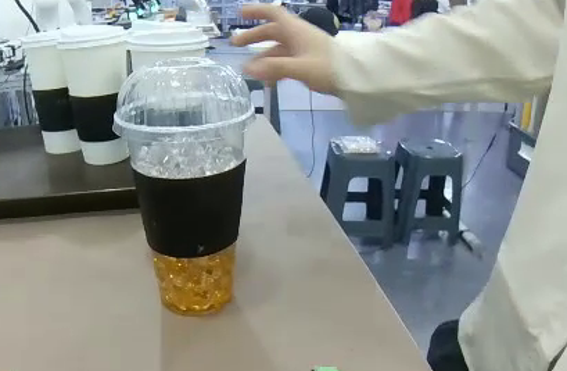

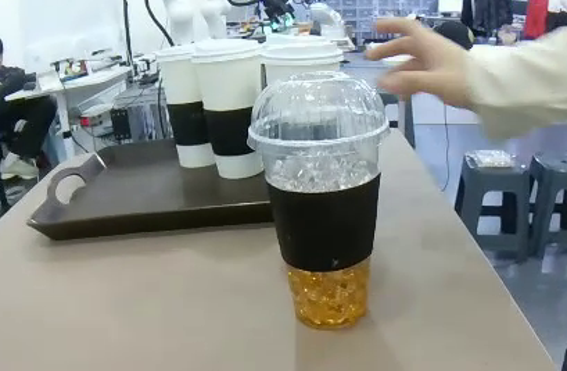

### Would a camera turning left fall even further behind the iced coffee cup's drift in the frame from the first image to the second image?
yes

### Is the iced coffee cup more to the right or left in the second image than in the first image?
right

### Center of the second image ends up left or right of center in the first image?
left

